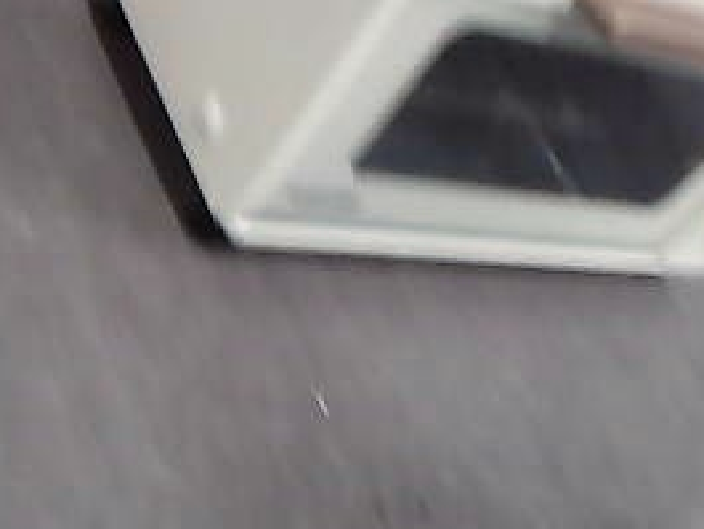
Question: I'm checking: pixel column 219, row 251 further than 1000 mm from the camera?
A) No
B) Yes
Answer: A)

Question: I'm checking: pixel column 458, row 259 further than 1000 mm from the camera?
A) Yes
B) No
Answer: B)

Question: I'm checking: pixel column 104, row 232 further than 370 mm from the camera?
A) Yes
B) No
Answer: A)

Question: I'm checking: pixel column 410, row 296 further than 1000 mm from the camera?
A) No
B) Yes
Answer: A)

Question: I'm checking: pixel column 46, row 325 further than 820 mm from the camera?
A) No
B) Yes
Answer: A)

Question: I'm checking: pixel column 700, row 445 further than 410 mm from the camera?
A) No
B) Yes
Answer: B)

